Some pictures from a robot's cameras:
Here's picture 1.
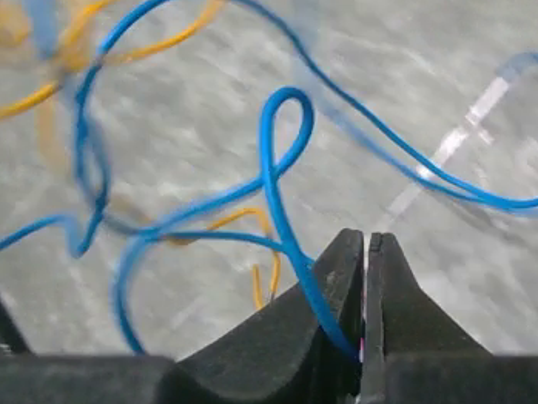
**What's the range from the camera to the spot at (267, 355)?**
Approximately 8.1 cm.

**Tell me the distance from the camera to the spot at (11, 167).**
Approximately 34.4 cm.

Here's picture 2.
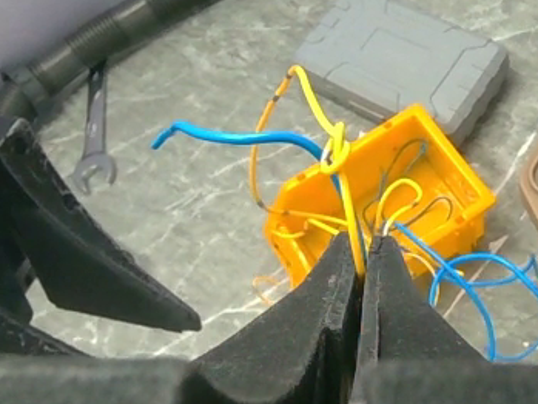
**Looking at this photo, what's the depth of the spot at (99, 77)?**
Approximately 81.0 cm.

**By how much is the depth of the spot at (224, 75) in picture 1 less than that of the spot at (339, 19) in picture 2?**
39.9 cm.

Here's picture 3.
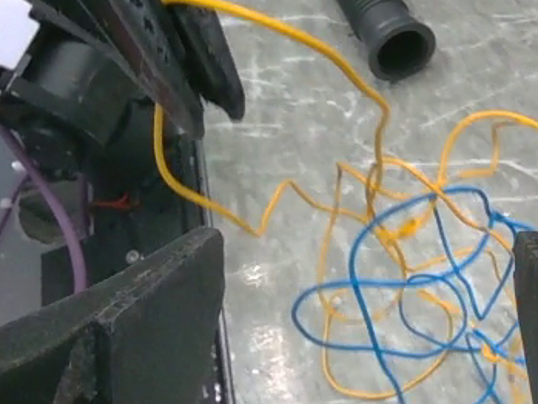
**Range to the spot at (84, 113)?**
Approximately 42.9 cm.

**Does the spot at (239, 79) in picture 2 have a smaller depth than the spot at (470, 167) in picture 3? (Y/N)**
N.

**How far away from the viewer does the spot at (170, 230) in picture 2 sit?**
Approximately 69.8 cm.

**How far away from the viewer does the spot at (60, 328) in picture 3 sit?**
Approximately 9.6 cm.

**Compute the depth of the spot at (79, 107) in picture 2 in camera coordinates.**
Approximately 80.2 cm.

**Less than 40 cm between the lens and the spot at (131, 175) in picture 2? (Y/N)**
N.

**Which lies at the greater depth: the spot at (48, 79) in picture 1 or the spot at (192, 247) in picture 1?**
The spot at (48, 79) in picture 1.

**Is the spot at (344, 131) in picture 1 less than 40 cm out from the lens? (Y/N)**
Y.

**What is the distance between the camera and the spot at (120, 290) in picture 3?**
Approximately 11.1 cm.

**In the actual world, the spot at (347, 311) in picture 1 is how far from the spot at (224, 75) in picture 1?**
Approximately 20.6 cm.

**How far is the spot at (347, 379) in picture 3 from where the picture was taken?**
Approximately 42.6 cm.

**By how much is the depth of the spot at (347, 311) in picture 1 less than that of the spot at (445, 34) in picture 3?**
41.5 cm.

